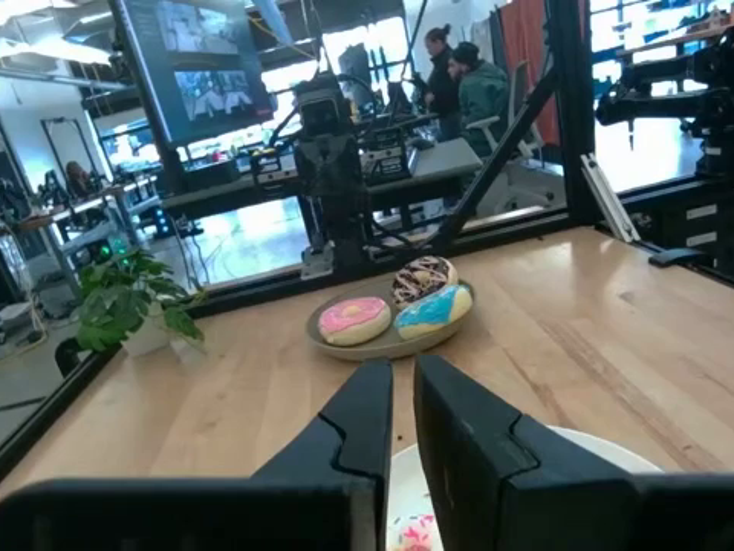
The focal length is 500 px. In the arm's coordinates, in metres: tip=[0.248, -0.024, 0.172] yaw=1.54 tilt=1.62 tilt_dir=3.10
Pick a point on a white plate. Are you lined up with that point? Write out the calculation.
White plate: pixel (410, 502)
Where the gripper would land, going straight down: below the picture
Gap right in the picture ≈ -0.013 m
Gap up in the picture ≈ 0.165 m
Picture right, in the arm's axes = (cos(yaw), sin(yaw)) = (cos(1.54), sin(1.54)) = (0.031, 1.000)
Picture up, in the arm's axes = (-sin(yaw), cos(yaw)) = (-1.000, 0.031)
Move = gap right · picture right + gap up · picture up = -0.013 · (0.031, 1.000) + 0.165 · (-1.000, 0.031) = (-0.165, -0.008) m
Goal = tip + move = (0.248, -0.024) + (-0.165, -0.008) = (0.083, -0.032) m
Distance to move = √((-0.165)² + (-0.008)²) = 0.165 m
Lined up (within 0.02 m)? 0.165 ≥ 0.02, so no
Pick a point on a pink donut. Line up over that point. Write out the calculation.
Pink donut: pixel (355, 320)
Where the gripper would land, going straight down: below the picture
Gap right in the picture ≈ -0.038 m
Gap up in the picture ≈ 0.392 m
Picture right, in the arm's axes = (cos(yaw), sin(yaw)) = (cos(1.54), sin(1.54)) = (0.031, 1.000)
Picture up, in the arm's axes = (-sin(yaw), cos(yaw)) = (-1.000, 0.031)
Move = gap right · picture right + gap up · picture up = -0.038 · (0.031, 1.000) + 0.392 · (-1.000, 0.031) = (-0.393, -0.026) m
Goal = tip + move = (0.248, -0.024) + (-0.393, -0.026) = (-0.145, -0.050) m
Distance to move = √((-0.393)² + (-0.026)²) = 0.394 m
Lined up before moving (within 0.02 m)? 0.394 ≥ 0.02, so no
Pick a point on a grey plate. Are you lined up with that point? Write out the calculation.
Grey plate: pixel (386, 346)
Where the gripper would land, going straight down: below the picture
Gap right in the picture ≈ -0.012 m
Gap up in the picture ≈ 0.346 m
Picture right, in the arm's axes = (cos(yaw), sin(yaw)) = (cos(1.54), sin(1.54)) = (0.031, 1.000)
Picture up, in the arm's axes = (-sin(yaw), cos(yaw)) = (-1.000, 0.031)
Move = gap right · picture right + gap up · picture up = -0.012 · (0.031, 1.000) + 0.346 · (-1.000, 0.031) = (-0.346, -0.001) m
Goal = tip + move = (0.248, -0.024) + (-0.346, -0.001) = (-0.098, -0.025) m
Distance to move = √((-0.346)² + (-0.001)²) = 0.346 m
Lined up (within 0.02 m)? 0.346 ≥ 0.02, so no
